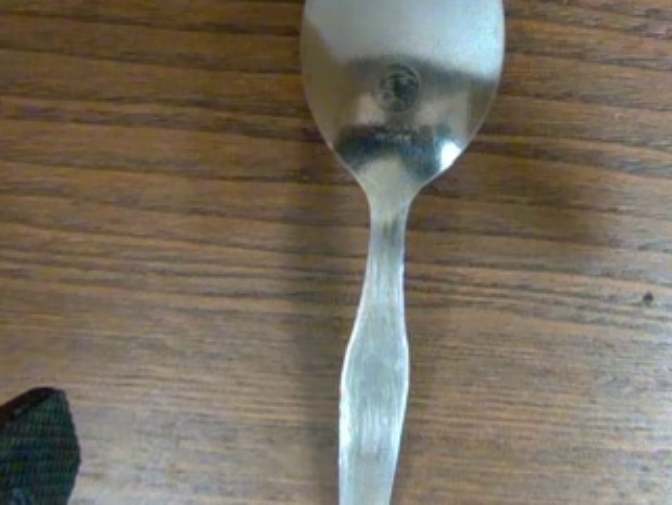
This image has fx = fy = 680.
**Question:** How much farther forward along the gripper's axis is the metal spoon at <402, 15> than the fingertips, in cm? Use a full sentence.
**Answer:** Projected onto the approach axis, the distance from the fingertips to the metal spoon at <402, 15> comes to 2.3 cm.

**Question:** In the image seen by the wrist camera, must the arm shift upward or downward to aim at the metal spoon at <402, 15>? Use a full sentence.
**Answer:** In my own camera frame, to point at the metal spoon at <402, 15> I have to go up.

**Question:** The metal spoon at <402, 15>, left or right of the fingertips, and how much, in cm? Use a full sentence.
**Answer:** Laterally, the metal spoon at <402, 15> lies away from the gripper tips by 0.1 cm to the right.

